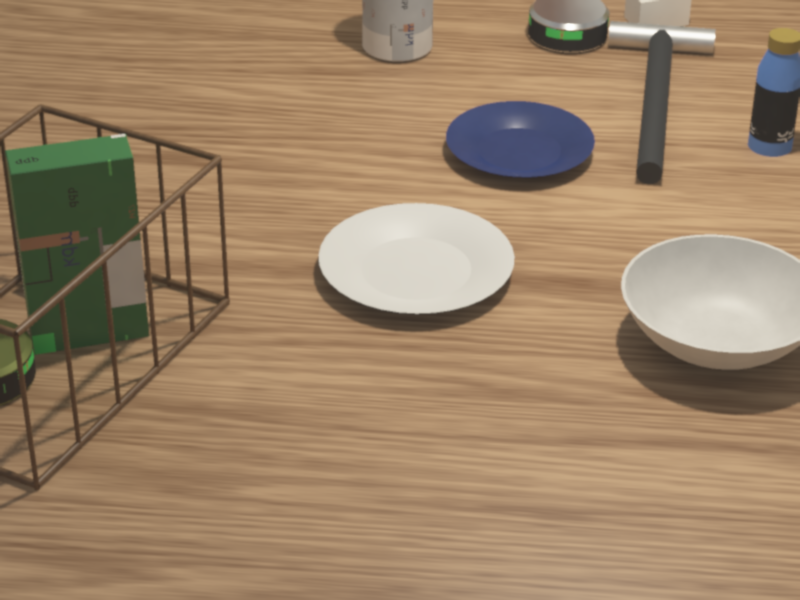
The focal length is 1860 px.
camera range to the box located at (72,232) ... 1.47 meters
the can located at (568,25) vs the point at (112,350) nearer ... The point at (112,350)
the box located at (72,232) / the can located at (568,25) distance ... 0.68 meters
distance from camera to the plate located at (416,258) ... 1.64 meters
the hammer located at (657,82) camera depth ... 1.86 meters
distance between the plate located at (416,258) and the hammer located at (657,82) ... 0.37 meters
